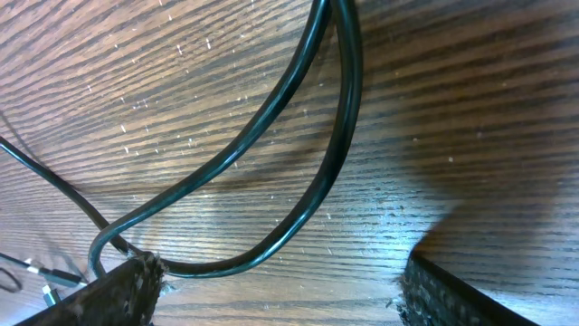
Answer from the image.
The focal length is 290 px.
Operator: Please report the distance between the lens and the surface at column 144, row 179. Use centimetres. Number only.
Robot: 14.1
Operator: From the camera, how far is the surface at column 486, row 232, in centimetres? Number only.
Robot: 8.2
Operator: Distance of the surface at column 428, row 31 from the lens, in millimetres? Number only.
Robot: 69
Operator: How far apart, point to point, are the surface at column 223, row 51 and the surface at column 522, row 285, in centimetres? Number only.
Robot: 11.3
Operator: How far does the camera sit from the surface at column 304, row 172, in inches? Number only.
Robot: 3.9
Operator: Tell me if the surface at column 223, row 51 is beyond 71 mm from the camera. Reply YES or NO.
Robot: YES.
